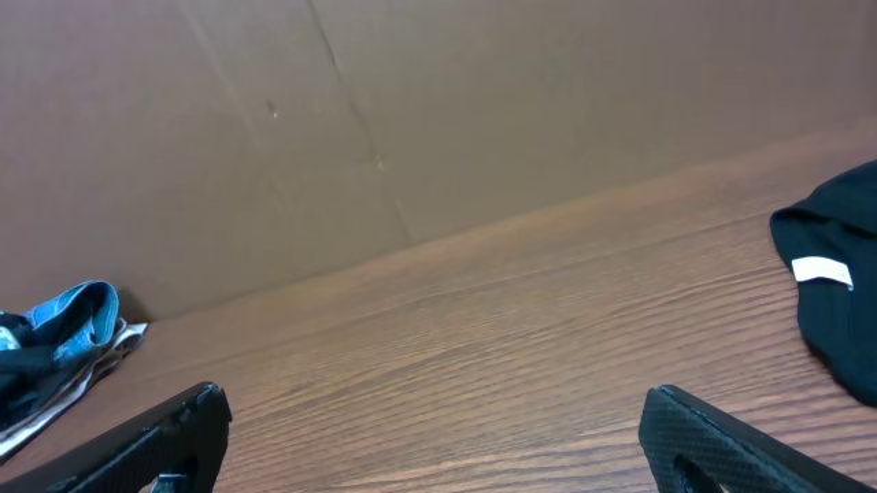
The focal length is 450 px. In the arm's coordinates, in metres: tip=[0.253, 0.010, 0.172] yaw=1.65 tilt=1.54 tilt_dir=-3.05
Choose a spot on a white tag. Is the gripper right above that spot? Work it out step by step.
White tag: pixel (811, 267)
Going straight down, the gripper lands: below the picture
Offset right in the picture: about 0.247 m
Offset up in the picture: about 0.232 m
Picture right, in the arm's axes = (cos(yaw), sin(yaw)) = (cos(1.65), sin(1.65)) = (-0.079, 0.997)
Picture up, in the arm's axes = (-sin(yaw), cos(yaw)) = (-0.997, -0.079)
Move = offset right * picture right + offset up * picture up = 0.247 * (-0.079, 0.997) + 0.232 * (-0.997, -0.079) = (-0.251, 0.228) m
Goal = tip + move = (0.253, 0.010) + (-0.251, 0.228) = (0.002, 0.238) m
Length of the move = sqrt((-0.251)^2 + 0.228^2) = 0.339 m
Lined up (within 0.02 m)? 0.339 >= 0.02, so no
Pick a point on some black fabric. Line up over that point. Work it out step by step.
Black fabric: pixel (826, 226)
Going straight down, the gripper lands: below the picture
Offset right in the picture: about 0.289 m
Offset up in the picture: about 0.273 m
Picture right, in the arm's axes = (cos(yaw), sin(yaw)) = (cos(1.65), sin(1.65)) = (-0.079, 0.997)
Picture up, in the arm's axes = (-sin(yaw), cos(yaw)) = (-0.997, -0.079)
Move = offset right * picture right + offset up * picture up = 0.289 * (-0.079, 0.997) + 0.273 * (-0.997, -0.079) = (-0.295, 0.267) m
Goal = tip + move = (0.253, 0.010) + (-0.295, 0.267) = (-0.042, 0.277) m
Length of the move = sqrt((-0.295)^2 + 0.267^2) = 0.398 m
Lined up to begin with (within 0.02 m)? 0.398 >= 0.02, so no
